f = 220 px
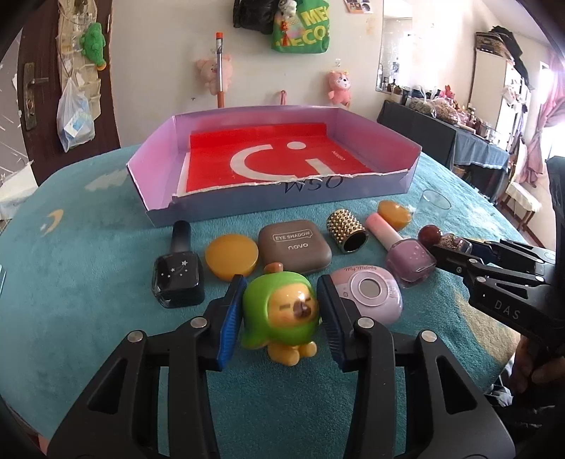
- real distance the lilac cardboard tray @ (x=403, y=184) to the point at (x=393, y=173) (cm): 3.9
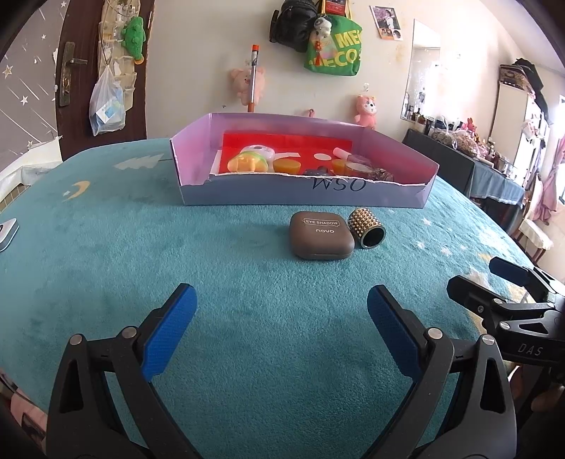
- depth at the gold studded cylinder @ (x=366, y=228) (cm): 16.8
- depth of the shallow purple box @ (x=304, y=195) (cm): 21.4
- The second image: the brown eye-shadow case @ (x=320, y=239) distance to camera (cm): 15.6
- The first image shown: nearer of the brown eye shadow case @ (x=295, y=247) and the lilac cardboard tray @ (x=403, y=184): brown eye shadow case
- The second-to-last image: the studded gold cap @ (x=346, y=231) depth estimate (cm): 16.1
